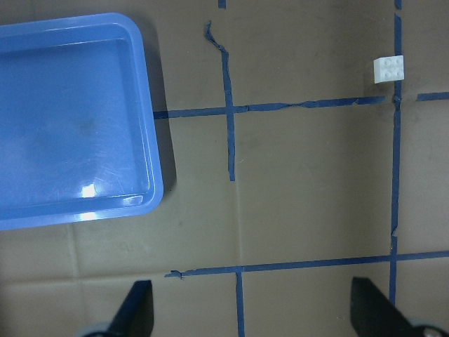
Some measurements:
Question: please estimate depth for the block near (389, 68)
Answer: Around 43.1 centimeters.

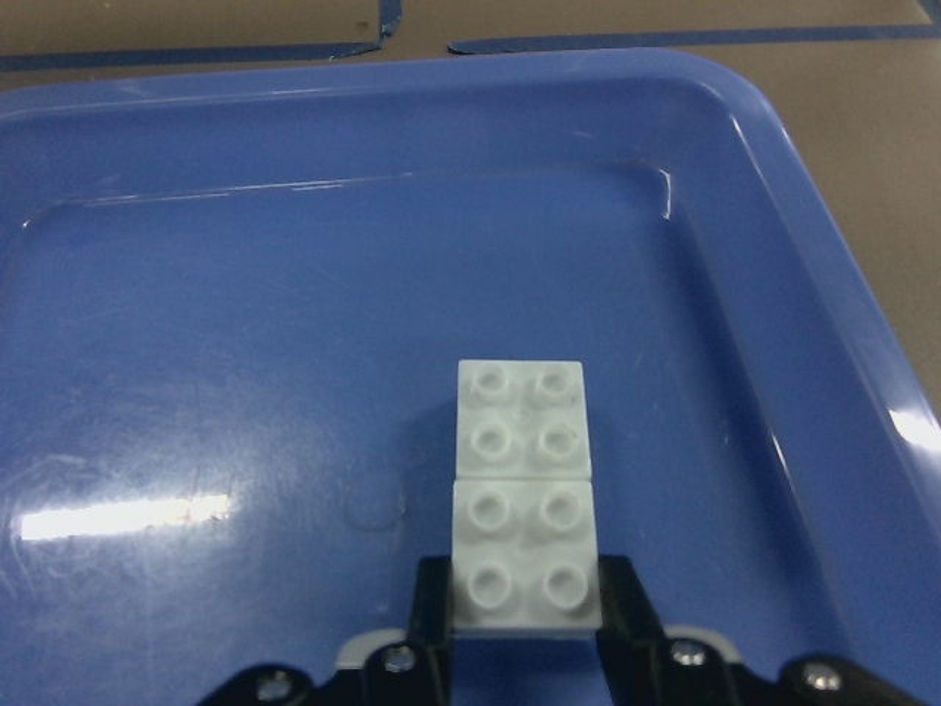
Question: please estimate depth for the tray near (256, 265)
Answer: Around 21.6 centimeters.

